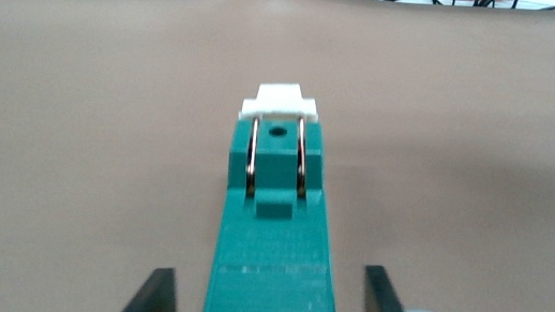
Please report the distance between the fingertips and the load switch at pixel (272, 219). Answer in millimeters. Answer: 26
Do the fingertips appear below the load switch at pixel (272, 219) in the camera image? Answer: yes
